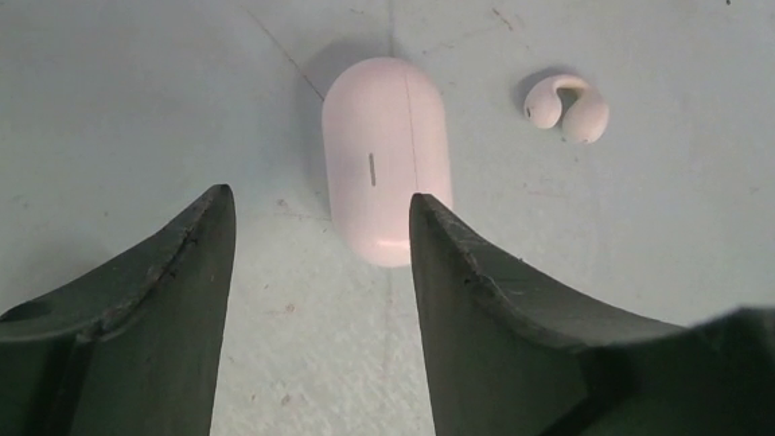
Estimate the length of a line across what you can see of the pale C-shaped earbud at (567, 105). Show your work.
Actual span: about 2.7 cm
Opposite edges: (530, 90), (607, 122)
Apparent span = sqrt((607 - 530)^2 + (122 - 90)^2) = 83 px
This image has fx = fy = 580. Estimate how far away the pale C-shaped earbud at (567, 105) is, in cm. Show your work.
Depth = focal length * actual span / apparent span = 580 * 2.7 / 83 = 18.9 cm
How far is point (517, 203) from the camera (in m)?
0.208
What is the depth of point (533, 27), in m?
0.205
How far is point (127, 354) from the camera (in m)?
0.076
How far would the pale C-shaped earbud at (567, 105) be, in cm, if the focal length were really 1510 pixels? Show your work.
Depth = focal length * actual span / apparent span = 1510 * 2.7 / 83 = 49.1 cm
